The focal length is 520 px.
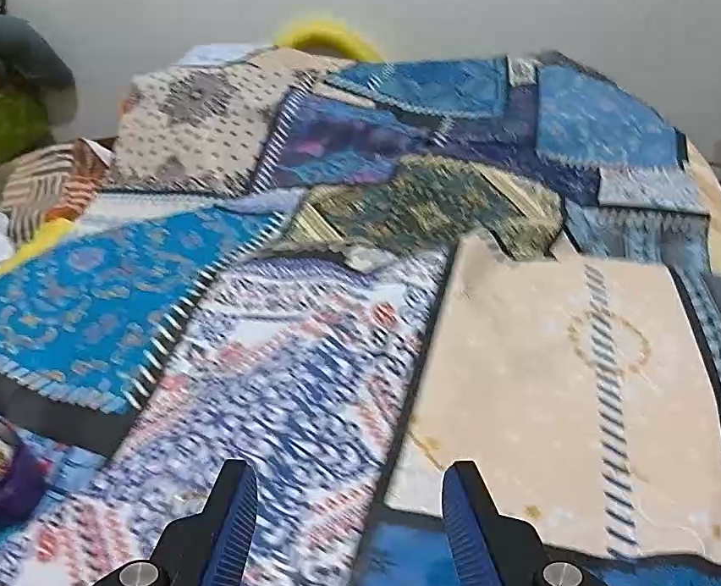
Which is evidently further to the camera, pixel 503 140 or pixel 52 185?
pixel 52 185

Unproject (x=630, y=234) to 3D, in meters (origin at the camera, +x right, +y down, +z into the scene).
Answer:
(0.275, -0.066, 0.484)

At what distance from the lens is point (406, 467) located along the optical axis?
0.685ft

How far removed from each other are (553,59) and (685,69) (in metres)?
0.860

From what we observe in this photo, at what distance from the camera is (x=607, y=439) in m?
0.228

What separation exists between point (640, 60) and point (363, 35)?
790 mm

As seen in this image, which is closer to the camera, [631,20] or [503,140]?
[503,140]

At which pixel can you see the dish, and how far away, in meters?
(8, 469), 0.216 meters

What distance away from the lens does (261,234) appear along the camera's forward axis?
0.455 m

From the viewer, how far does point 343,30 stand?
134.6cm

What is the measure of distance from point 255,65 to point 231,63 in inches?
1.36

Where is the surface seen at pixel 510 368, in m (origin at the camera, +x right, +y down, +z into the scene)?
(0.079, 0.038, 0.263)

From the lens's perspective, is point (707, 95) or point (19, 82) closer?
point (707, 95)

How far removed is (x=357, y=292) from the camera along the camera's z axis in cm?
28.7

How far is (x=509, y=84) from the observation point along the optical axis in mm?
712

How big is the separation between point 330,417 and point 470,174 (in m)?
0.334

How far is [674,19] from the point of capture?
1.123m

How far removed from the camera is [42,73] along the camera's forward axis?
4.499 ft
